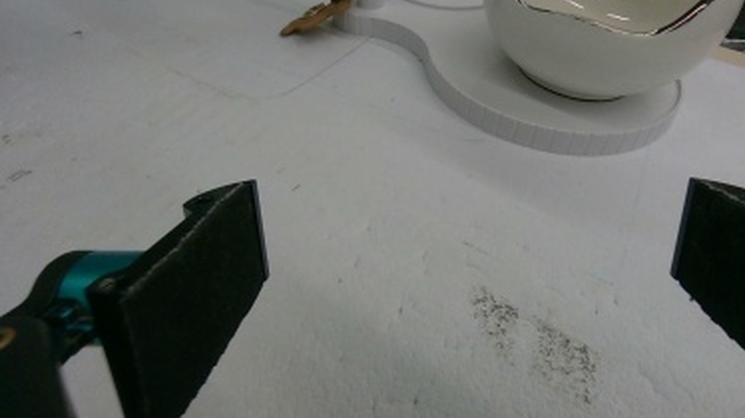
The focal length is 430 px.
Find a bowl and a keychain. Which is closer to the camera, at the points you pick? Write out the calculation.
Bowl: pixel (614, 10), depth ≈ 26.4 cm
Keychain: pixel (321, 12), depth ≈ 30.4 cm
Depths: 26.4 < 30.4
Closer: bowl
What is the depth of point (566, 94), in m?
0.251
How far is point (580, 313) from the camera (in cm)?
17.0
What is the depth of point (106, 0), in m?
0.335
